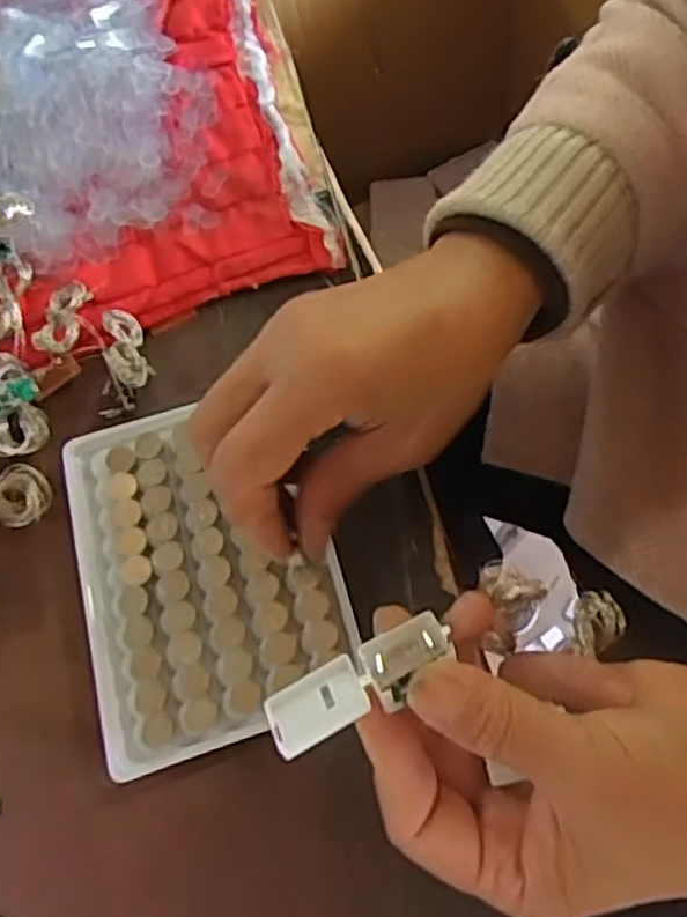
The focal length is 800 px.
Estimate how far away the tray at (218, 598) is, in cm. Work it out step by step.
Opposite edges: (150, 415), (244, 740)
Physical size ≈ 13.0 cm
Size in pixels = √((244 - 150)² + (740 - 415)²) = 338 px
Distance from the camera = focal length × physical size / size in pixels = 800 × 13.0 / 338 = 30.8 cm
